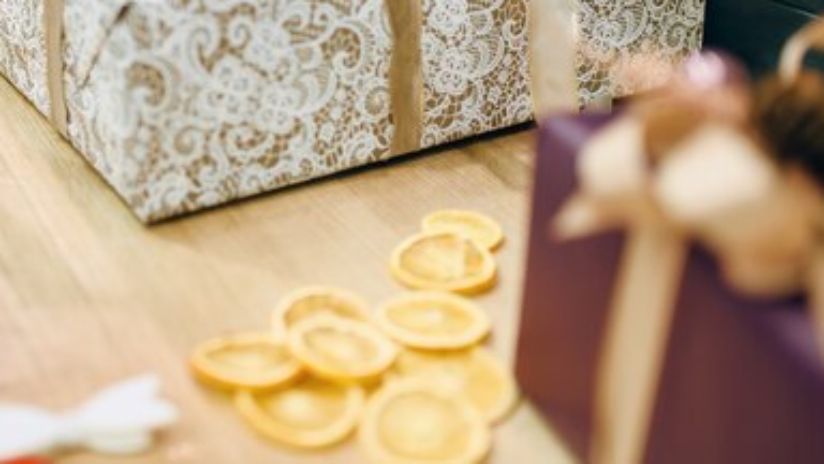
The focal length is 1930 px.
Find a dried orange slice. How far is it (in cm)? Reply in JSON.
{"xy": [466, 377], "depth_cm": 84.9}
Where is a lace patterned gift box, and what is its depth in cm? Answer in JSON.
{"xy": [312, 29], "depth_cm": 98.2}
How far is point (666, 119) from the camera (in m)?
0.71
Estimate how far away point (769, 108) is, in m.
0.70
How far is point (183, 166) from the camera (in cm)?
97.0
